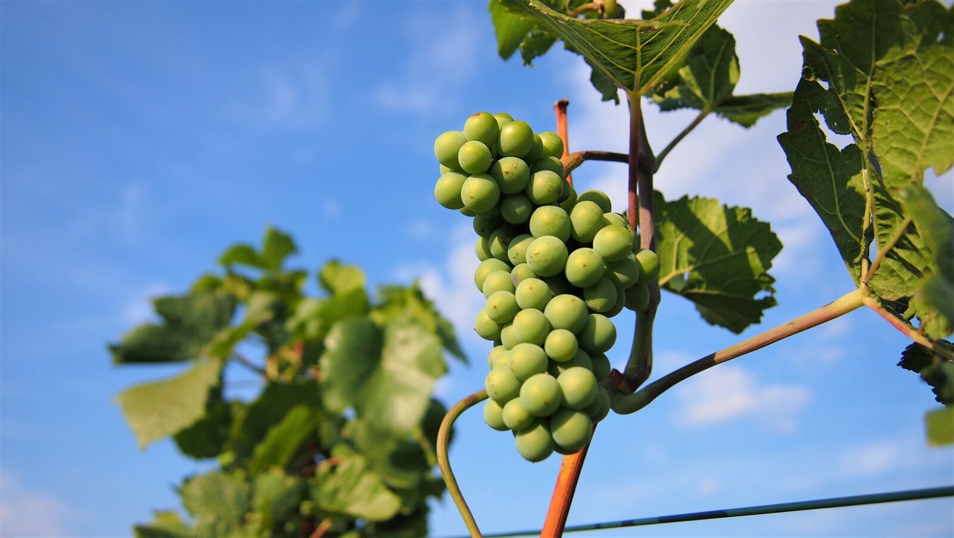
I'd like to know the distance between the bunch of green grapes @ column 540, row 280 and the grape stem @ column 737, row 350. Measure in metres.
Answer: approximately 0.074m
How far away from the viewer does the point at column 755, row 236 sit, in metres?
Answer: approximately 0.414m
Camera distance of the grape stem @ column 737, row 350, in metres?
Answer: approximately 0.294m
checking depth order, the bunch of green grapes or the point at column 727, row 247 nearer the camera?
Answer: the bunch of green grapes
how far away is the point at column 557, row 283 from the point at column 755, row 236
Measure in metres.
Answer: approximately 0.168m
Tell me the distance between the camera and the point at column 557, row 283. Measure in metres.
Answer: approximately 0.287m
Estimate the distance between the camera and the point at column 873, row 263. Measure in metres.
Answer: approximately 0.299m
